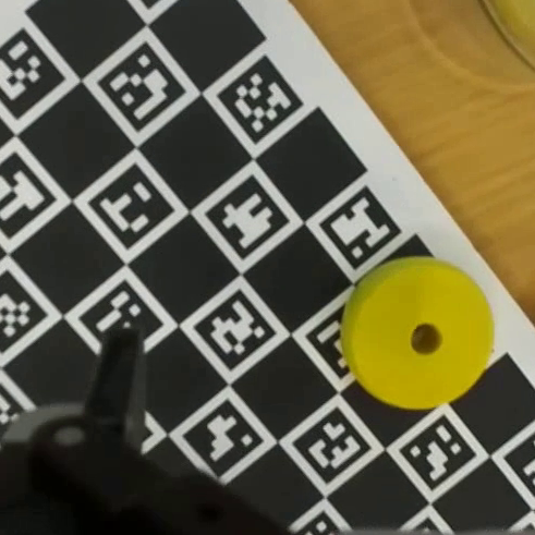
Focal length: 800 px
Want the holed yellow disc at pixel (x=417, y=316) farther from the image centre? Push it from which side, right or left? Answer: Left.
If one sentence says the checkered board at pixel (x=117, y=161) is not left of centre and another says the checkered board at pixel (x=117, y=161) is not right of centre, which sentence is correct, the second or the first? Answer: The second.
